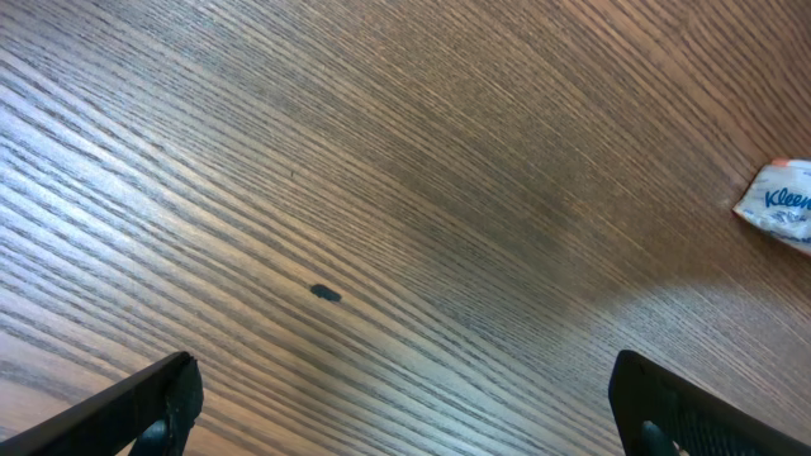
Prompt: Is the fingertip distance to the small teal-and-white tissue pack seen at 773,207 shorter than 8.1 centimetres? (Y/N)
Response: N

